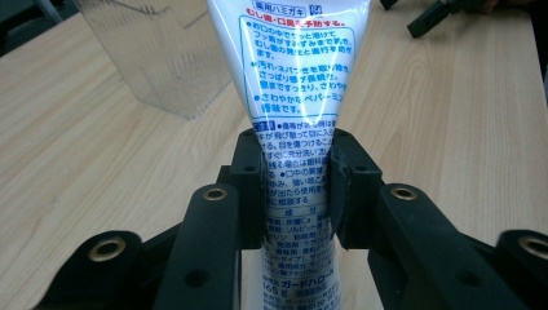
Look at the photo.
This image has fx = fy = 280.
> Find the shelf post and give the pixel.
not in the image
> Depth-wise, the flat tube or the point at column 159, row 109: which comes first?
flat tube
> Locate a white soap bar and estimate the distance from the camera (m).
white soap bar not visible
